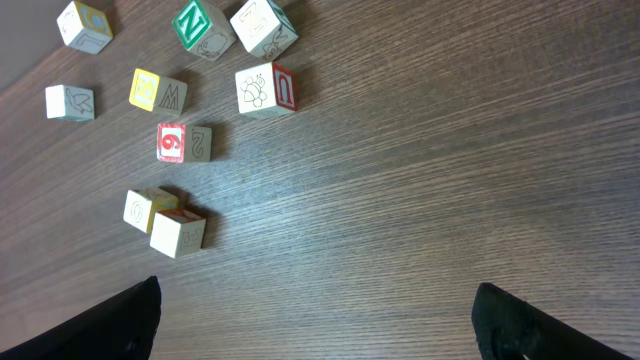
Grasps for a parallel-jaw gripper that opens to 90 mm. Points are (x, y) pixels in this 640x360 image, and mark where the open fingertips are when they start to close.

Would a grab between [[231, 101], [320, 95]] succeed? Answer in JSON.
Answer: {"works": true}

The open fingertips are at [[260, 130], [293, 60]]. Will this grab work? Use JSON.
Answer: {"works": true}

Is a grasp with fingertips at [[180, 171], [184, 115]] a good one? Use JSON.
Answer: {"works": true}

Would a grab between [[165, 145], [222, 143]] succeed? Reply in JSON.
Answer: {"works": true}

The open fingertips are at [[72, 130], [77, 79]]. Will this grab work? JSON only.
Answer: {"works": true}

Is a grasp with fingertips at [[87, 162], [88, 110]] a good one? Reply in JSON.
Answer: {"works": false, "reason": "finger_hits_object"}

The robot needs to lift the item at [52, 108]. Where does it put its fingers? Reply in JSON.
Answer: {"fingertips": [[78, 139], [80, 70]]}

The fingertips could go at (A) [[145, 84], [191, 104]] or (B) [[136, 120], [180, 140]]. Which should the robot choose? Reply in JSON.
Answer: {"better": "A", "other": "misses"}

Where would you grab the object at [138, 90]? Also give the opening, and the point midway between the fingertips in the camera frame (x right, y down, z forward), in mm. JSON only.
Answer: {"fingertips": [[161, 127], [174, 62]], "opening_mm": 58, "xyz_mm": [-132, -74, 284]}

